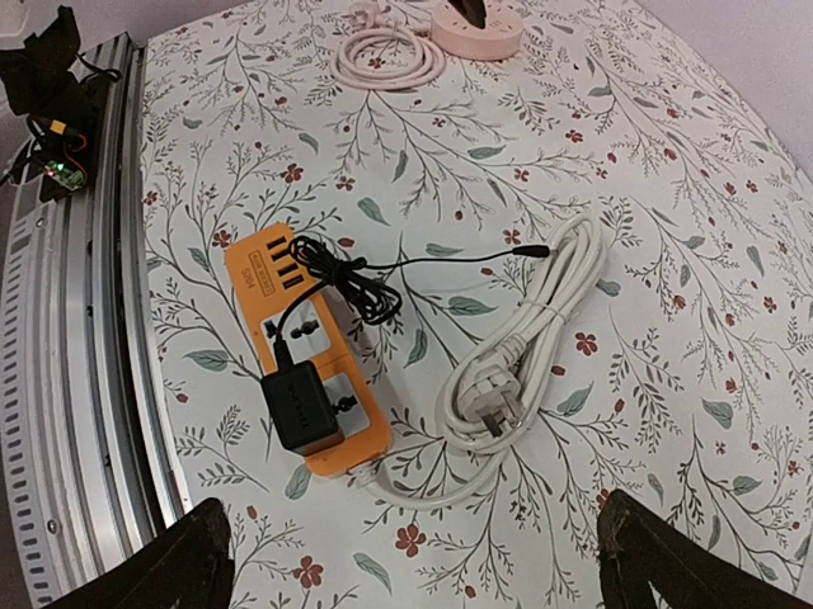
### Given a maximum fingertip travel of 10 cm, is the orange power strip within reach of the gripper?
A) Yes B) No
B

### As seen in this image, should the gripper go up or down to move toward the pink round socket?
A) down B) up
B

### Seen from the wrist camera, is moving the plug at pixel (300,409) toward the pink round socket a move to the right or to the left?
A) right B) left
A

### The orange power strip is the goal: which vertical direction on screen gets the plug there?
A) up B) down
A

